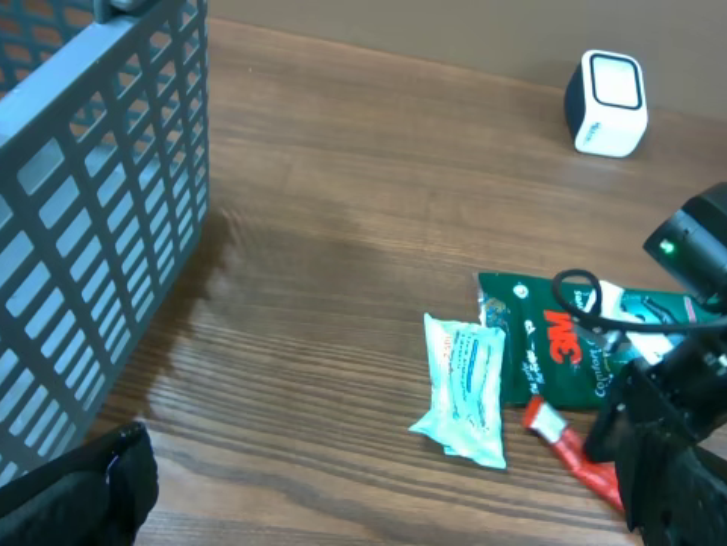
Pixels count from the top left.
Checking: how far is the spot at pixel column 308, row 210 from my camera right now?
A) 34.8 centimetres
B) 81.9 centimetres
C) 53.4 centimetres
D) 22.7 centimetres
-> C
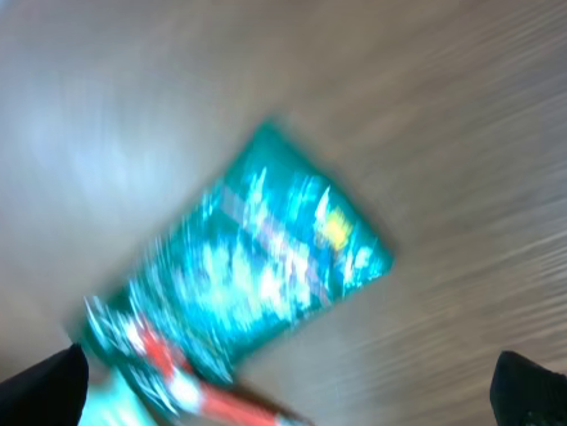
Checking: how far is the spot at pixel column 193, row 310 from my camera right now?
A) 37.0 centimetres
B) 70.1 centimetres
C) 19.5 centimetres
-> A
